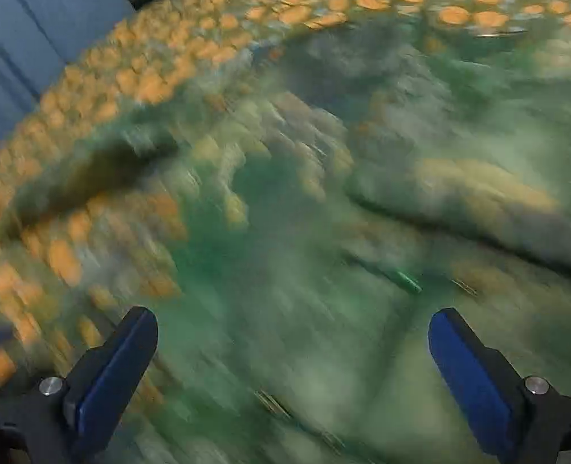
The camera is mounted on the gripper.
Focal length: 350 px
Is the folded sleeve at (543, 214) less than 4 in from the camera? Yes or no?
No
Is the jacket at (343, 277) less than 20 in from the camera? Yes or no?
Yes
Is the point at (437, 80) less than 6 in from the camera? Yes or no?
No
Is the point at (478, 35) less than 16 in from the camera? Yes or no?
Yes
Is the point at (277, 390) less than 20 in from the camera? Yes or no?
Yes
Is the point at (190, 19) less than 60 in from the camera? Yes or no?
Yes
